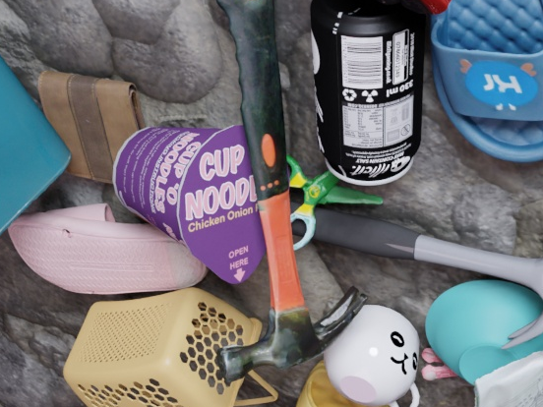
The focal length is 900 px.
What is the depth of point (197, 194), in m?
0.727
